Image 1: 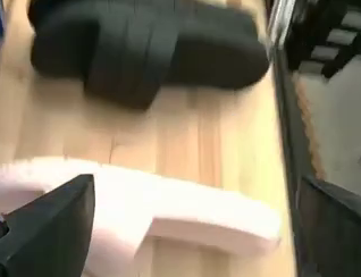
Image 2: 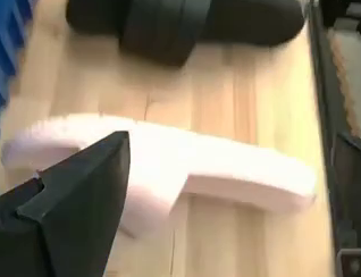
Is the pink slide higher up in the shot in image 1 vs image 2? No
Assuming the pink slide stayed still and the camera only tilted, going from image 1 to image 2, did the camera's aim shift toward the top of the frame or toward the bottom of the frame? Toward the bottom of the frame
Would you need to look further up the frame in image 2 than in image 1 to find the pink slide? Yes
